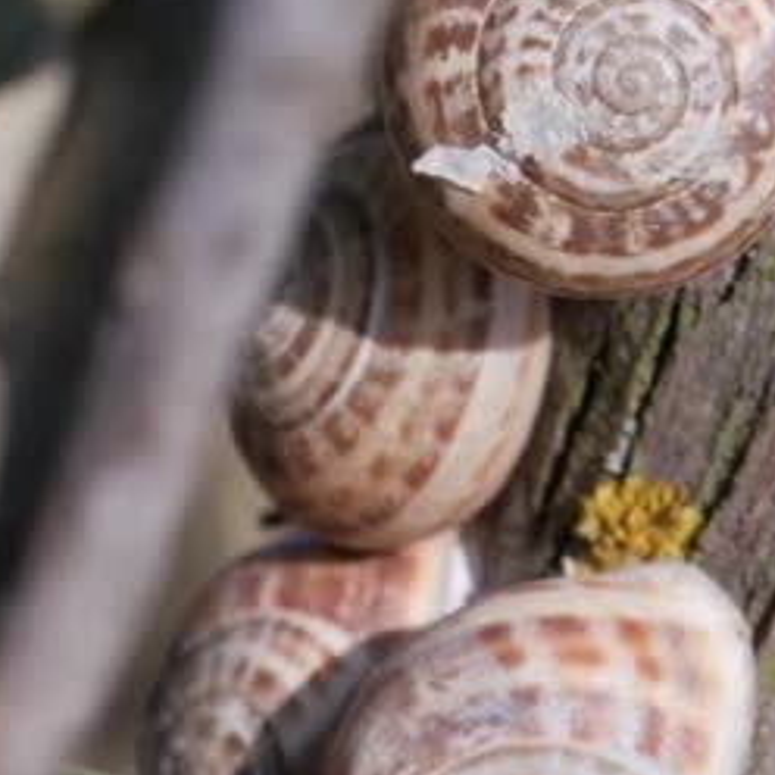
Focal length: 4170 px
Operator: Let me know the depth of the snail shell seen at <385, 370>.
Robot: Around 0.167 meters.
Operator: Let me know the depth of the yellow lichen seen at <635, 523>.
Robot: Around 0.163 meters.
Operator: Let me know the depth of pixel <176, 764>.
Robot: Around 0.176 meters.
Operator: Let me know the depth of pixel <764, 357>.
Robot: Around 0.159 meters.
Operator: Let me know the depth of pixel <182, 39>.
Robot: Around 0.088 meters.
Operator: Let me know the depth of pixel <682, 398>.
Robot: Around 0.161 meters.
